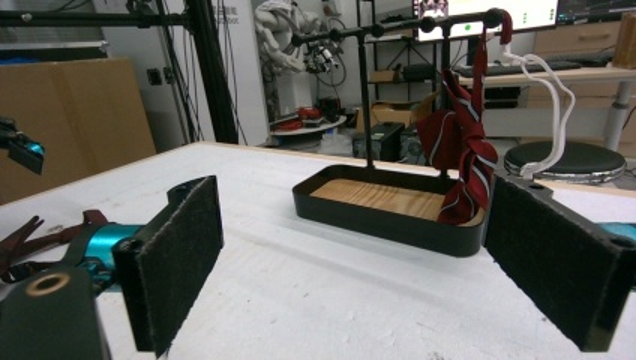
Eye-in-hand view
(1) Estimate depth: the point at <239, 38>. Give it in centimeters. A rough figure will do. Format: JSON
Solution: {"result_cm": 236}
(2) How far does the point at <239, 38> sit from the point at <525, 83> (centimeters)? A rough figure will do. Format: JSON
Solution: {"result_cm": 190}
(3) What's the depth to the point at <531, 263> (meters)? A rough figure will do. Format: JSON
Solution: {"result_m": 0.08}
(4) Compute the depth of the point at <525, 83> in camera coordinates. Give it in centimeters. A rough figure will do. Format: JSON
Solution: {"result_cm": 120}
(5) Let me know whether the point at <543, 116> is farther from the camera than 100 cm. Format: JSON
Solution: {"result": true}
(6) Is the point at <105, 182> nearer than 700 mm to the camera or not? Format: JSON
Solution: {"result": true}
